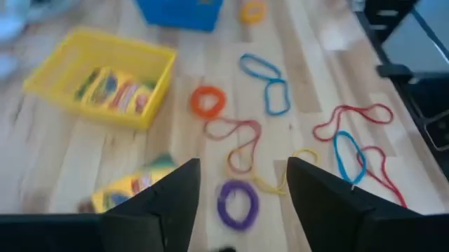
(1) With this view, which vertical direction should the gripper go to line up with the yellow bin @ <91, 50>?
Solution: up
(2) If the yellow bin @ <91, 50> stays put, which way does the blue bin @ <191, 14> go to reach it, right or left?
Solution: left
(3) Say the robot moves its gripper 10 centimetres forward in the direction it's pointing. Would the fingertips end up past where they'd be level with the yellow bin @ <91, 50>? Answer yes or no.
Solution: no
